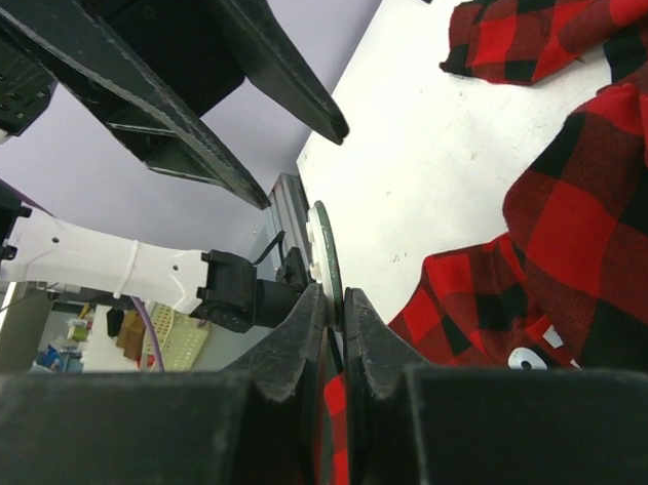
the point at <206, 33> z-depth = 18.5 cm
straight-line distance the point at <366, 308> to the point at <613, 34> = 28.0 cm
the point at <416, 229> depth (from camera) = 44.2 cm
